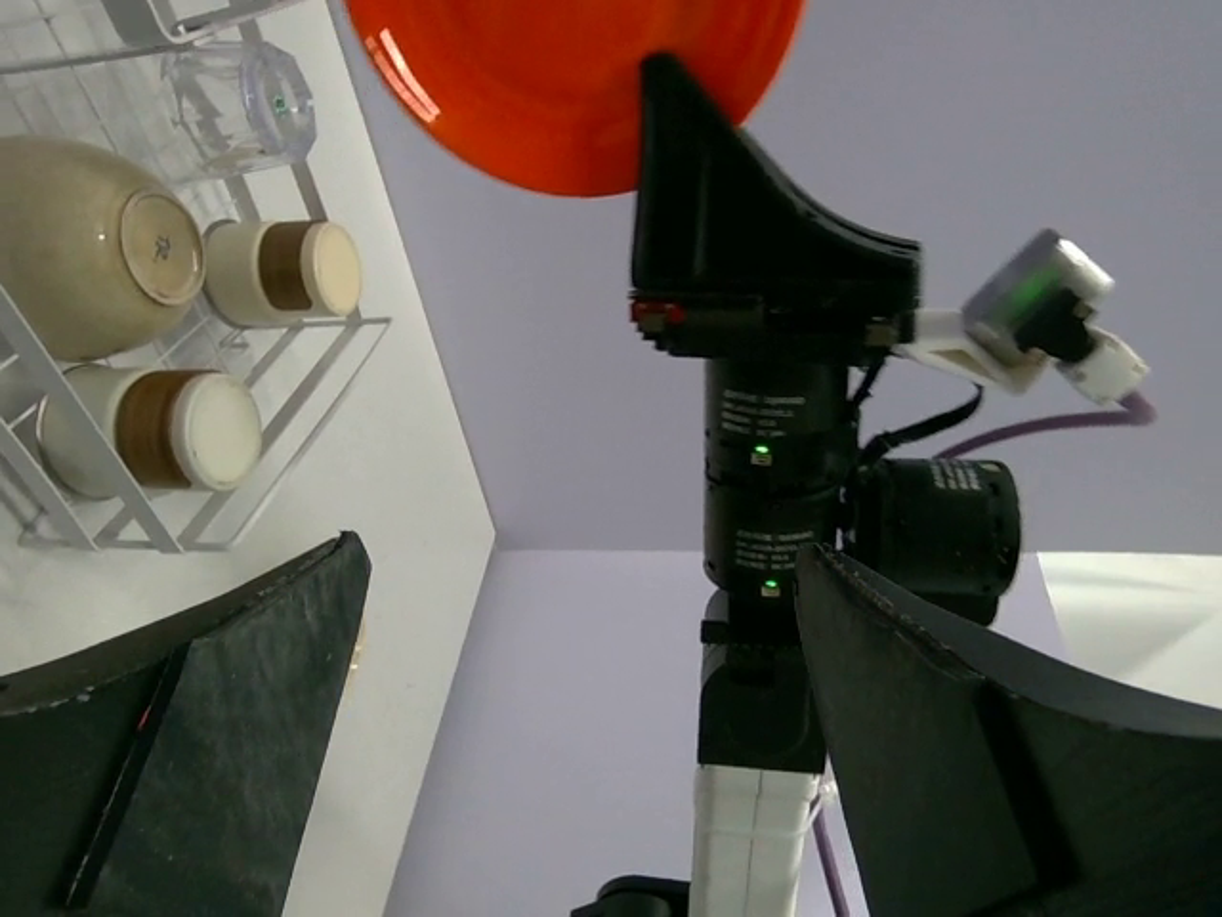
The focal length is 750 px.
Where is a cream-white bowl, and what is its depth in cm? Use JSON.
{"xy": [86, 239], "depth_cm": 35.1}
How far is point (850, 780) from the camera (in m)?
0.114
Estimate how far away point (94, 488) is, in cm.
39.7
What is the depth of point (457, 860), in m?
0.931
